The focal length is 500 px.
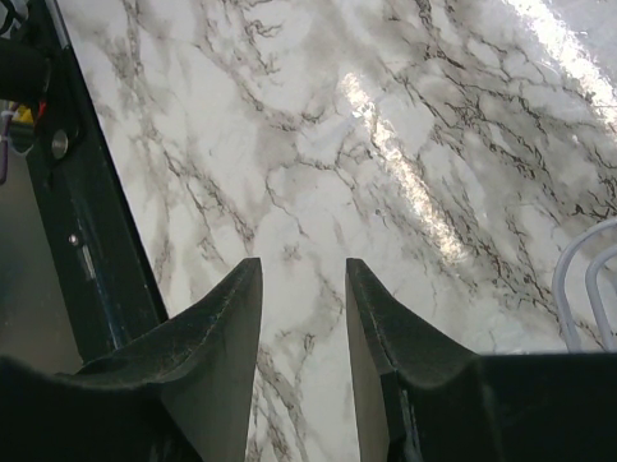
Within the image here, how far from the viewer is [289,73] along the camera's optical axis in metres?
0.35

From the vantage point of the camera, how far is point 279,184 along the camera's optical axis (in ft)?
1.18

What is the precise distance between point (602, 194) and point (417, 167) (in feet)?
0.33

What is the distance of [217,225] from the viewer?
39.5 cm

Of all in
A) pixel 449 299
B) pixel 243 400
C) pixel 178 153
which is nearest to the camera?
pixel 243 400

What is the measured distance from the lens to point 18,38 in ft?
1.88

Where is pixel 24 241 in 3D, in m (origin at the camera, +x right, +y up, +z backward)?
(-0.319, -0.012, -0.571)

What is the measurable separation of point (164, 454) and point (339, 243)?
26.9 cm

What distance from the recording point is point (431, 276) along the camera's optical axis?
0.29 m

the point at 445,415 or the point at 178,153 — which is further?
the point at 178,153

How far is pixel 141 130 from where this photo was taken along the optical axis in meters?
0.45

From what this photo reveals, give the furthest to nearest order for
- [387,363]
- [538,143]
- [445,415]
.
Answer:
[538,143], [387,363], [445,415]

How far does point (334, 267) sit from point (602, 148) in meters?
0.17

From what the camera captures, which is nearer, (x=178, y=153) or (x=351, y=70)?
(x=351, y=70)

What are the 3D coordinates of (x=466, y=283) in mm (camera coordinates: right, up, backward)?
(89, -29, -280)

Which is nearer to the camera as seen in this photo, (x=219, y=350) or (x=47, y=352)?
(x=219, y=350)

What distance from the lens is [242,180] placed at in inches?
14.94

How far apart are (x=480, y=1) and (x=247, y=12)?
18.2 centimetres

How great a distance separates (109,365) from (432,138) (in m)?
0.25

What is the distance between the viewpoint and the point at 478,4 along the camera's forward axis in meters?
0.27

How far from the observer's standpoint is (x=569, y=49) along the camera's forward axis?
24.6cm

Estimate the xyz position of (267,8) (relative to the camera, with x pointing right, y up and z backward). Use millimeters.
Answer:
(-30, 165, -364)

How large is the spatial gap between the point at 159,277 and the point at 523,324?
0.980ft
